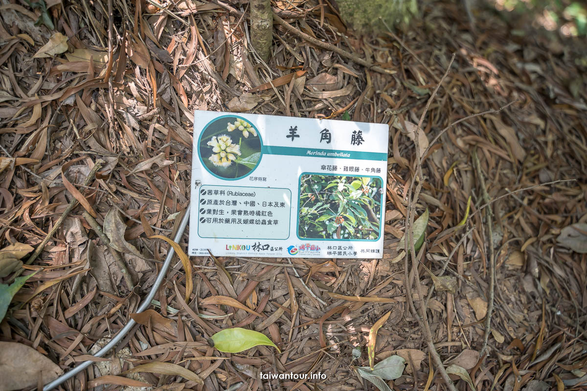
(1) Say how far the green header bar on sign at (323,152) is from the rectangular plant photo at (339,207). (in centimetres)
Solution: 7.3 centimetres
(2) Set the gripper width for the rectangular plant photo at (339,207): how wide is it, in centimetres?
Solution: 10.4 centimetres
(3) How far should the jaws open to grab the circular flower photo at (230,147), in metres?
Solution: 0.078 metres
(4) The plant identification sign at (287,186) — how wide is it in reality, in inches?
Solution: 9.4 inches
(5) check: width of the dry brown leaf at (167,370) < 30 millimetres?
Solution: yes
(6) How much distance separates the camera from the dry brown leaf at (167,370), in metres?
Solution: 0.411 metres
